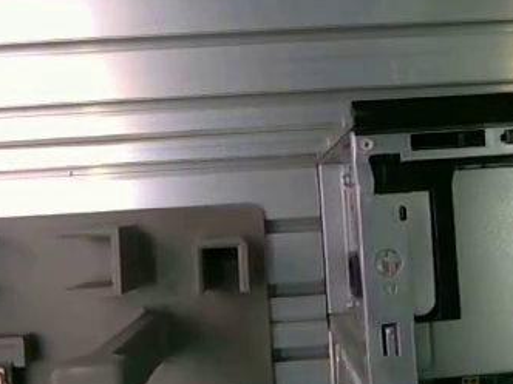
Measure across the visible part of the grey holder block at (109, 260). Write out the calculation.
Actual size ~ 3.6 cm
Opposite edges: (107, 229), (113, 295)
Apparent size = sqrt((113 - 107)**2 + (295 - 229)**2) = 66 px
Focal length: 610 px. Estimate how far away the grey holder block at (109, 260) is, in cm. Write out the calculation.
Depth = focal length * actual size / apparent size = 610 * 3.6 / 66 = 33.3 cm
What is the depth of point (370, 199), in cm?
21.1
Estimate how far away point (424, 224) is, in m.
0.213
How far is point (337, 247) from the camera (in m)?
0.372
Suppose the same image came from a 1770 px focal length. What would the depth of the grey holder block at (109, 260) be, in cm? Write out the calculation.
Depth = focal length * actual size / apparent size = 1770 * 3.6 / 66 = 96.5 cm
